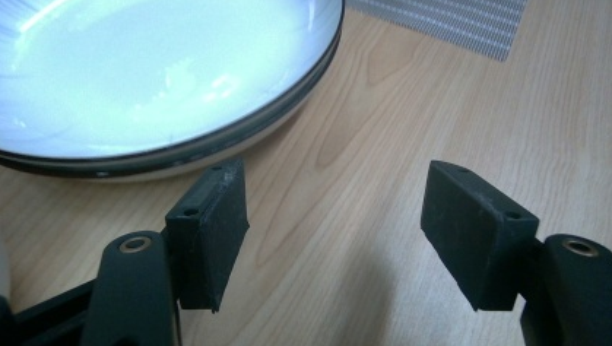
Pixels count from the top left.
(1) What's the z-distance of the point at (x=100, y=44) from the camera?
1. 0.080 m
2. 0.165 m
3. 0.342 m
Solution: 2. 0.165 m
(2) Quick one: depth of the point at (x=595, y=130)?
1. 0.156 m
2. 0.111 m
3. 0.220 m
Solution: 1. 0.156 m
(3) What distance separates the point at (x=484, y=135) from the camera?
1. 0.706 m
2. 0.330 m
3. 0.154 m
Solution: 3. 0.154 m
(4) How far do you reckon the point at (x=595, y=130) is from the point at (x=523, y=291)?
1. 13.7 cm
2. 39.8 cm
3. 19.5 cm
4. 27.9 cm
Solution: 1. 13.7 cm
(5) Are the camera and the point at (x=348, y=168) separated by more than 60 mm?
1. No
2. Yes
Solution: 2. Yes
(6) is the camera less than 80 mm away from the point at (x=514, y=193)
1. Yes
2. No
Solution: 2. No
